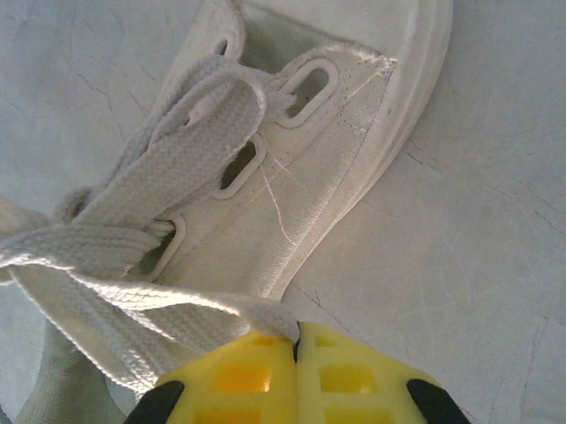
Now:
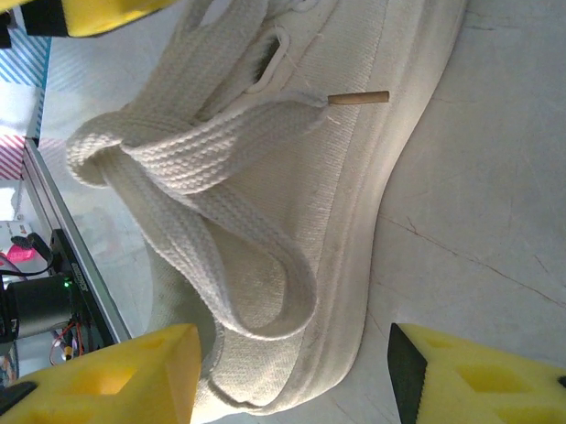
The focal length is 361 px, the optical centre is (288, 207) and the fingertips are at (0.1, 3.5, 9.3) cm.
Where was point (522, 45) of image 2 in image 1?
[439, 187]
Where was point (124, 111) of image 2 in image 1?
[71, 226]
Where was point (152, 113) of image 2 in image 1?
[106, 226]
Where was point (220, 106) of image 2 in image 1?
[182, 210]
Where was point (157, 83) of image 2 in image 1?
[119, 193]
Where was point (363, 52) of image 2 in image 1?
[330, 183]
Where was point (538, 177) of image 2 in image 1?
[423, 292]
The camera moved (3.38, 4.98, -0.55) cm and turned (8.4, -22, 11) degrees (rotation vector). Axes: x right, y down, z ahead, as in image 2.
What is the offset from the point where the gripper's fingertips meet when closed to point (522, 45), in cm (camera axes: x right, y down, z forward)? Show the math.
Match in image 1: (439, 187)
Lens distortion: small
Corrected for the turn = (439, 187) rotated by (-8.4, 22, -11) degrees = (639, 190)
Disparity in y = 190 - 45 = 145 px
Pixels from centre = 190 - 207 = -17 px
Depth = (focal length · move down - pixels from centre · move ahead) / disparity = (361 · 4.98 - (-17) · (-0.55)) / 145 = (1797.78 - 9.35) / 145 = 1788.43 / 145 = 12.3 cm
Right of the camera ≈ 8.1 cm
Down from the camera ≈ -5.6 cm
Offset = (right, down, depth) - fingertips = (8.1, -5.6, 12.3) - (0.1, 3.5, 9.3) = (8.0, -9.1, 3.0) cm
Between the fingers? no
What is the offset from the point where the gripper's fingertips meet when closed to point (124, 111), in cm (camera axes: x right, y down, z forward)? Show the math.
Match in image 1: (71, 226)
Lens distortion: small
Corrected for the turn = (71, 226) rotated by (-8.4, 22, -11) degrees = (239, 299)
Disparity in y = 299 - 111 = 188 px
Pixels from centre = 299 - 207 = 92 px
Depth = (focal length · move down - pixels from centre · move ahead) / disparity = (361 · 4.98 - 92 · (-0.55)) / 188 = (1797.78 - (-50.6)) / 188 = 1848.38 / 188 = 9.8 cm
Right of the camera = (x - centre x) · depth / focal length = (124 - 288) · 9.8 / 361 = -4.5 cm
Down from the camera = (y - centre y) · depth / focal length = (111 - 207) · 9.8 / 361 = -2.6 cm
Offset = (right, down, depth) - fingertips = (-4.5, -2.6, 9.8) - (0.1, 3.5, 9.3) = (-4.6, -6.1, 0.5) cm
Between the fingers? no
